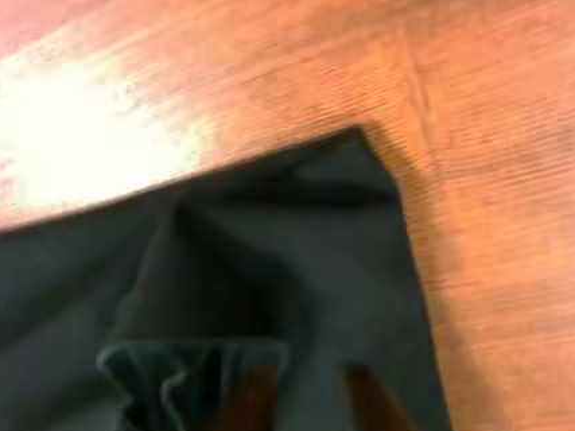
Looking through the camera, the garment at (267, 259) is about 17.7 centimetres away.
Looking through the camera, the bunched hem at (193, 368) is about 19.0 centimetres away.
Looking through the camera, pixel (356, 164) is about 16.2 centimetres away.
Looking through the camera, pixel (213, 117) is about 17.1 centimetres away.
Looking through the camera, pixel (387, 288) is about 17.0 centimetres away.
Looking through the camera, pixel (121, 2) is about 16.5 centimetres away.
